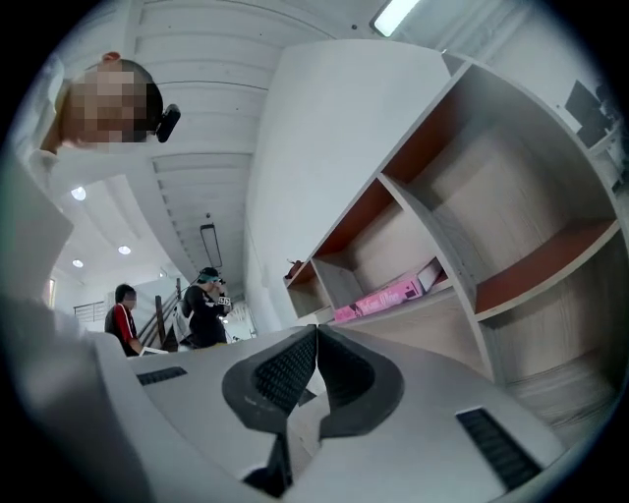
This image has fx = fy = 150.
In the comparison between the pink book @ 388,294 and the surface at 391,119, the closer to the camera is the pink book @ 388,294.
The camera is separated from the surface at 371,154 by 39.1 centimeters.
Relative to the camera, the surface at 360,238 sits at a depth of 45.7 centimeters.
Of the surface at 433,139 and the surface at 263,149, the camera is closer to the surface at 433,139.
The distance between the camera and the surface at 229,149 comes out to 122.0 centimeters.
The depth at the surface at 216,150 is 116.4 centimeters.
